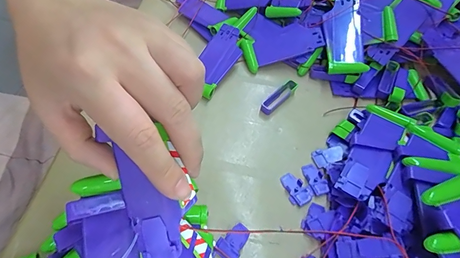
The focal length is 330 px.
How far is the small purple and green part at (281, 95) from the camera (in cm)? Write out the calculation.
Endpoints: (262, 112), (295, 82)
True size ≈ 4.4 cm
Size in the image = sqrt((295 - 262)^2 + (112 - 82)^2) = 45 px
Depth = focal length * true size / size in the image = 330 * 4.4 / 45 = 32.3 cm
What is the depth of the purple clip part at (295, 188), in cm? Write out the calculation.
Endpoints: (287, 173), (304, 205)
True size ≈ 2.9 cm
Size in the image = sqrt((304 - 287)^2 + (205 - 173)^2) = 36 px
Depth = focal length * true size / size in the image = 330 * 2.9 / 36 = 26.6 cm
